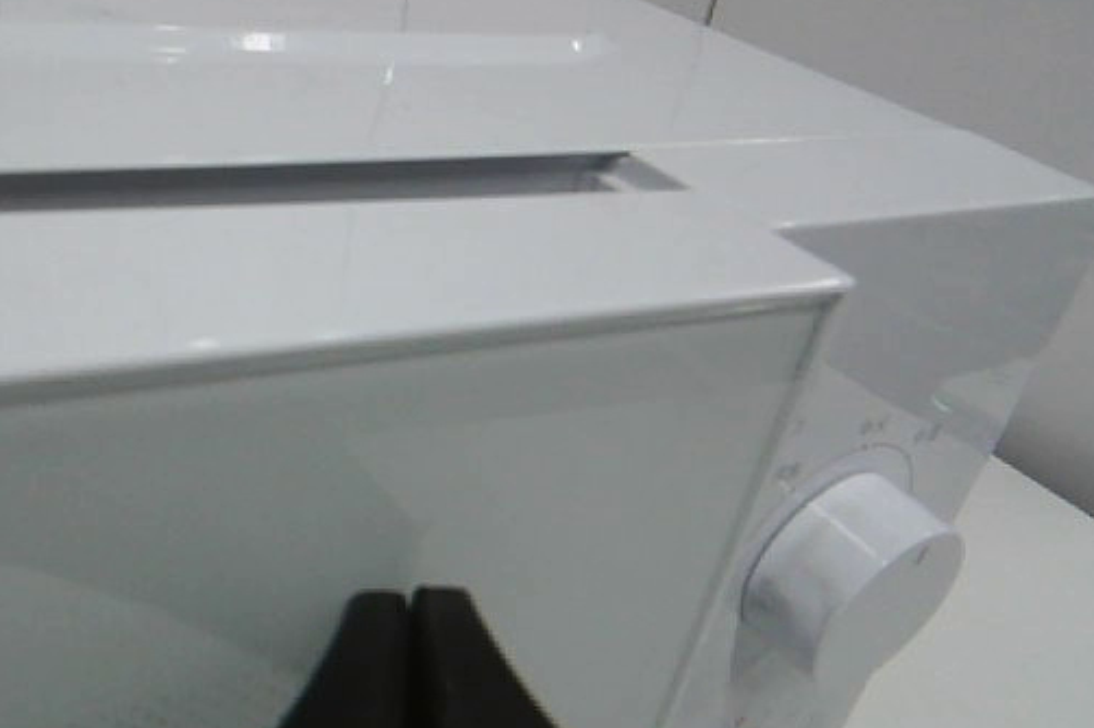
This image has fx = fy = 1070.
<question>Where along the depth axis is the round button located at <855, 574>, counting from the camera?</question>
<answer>17.7 cm</answer>
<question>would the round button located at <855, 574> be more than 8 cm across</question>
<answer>No</answer>
